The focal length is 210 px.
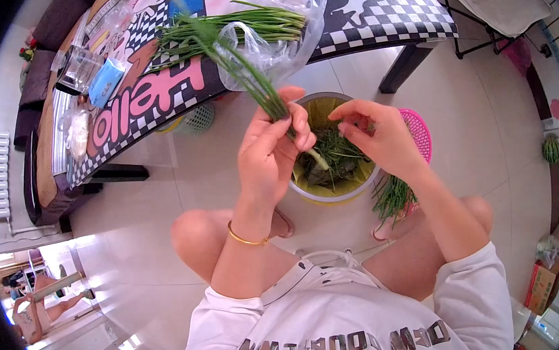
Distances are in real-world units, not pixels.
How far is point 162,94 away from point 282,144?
0.311 meters

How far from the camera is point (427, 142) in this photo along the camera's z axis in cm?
63.1

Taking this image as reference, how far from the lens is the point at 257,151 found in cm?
21.1

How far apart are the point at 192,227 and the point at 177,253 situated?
2.39 inches

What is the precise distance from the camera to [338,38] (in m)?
0.308

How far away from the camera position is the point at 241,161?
0.224 m

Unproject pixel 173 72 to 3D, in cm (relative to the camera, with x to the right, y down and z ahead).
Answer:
(-23.1, -21.8, 36.9)

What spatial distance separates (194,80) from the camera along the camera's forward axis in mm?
358

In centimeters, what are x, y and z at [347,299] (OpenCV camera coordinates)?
(10.9, 20.8, 28.9)

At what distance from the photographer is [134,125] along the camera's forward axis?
1.271 ft

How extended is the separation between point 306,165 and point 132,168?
87.5 centimetres

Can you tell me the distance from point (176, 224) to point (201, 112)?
503 mm

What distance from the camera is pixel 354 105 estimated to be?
24.5 centimetres

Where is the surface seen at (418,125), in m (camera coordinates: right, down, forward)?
(0.519, -0.186, 0.640)

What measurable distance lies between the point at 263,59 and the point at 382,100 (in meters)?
0.636

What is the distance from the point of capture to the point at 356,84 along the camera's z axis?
1.220 meters

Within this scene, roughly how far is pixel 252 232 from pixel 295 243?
534 mm

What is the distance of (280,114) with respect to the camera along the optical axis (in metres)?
0.226
